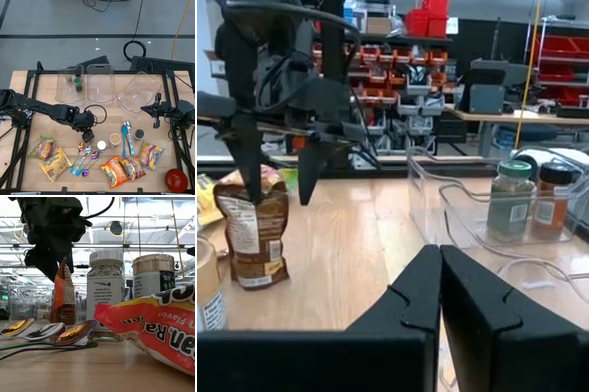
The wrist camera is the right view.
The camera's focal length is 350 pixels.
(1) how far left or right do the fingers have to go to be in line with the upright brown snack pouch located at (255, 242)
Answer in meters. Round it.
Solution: Left: 0.16 meters.
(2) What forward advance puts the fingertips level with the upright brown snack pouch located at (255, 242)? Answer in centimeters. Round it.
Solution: 22 centimeters.
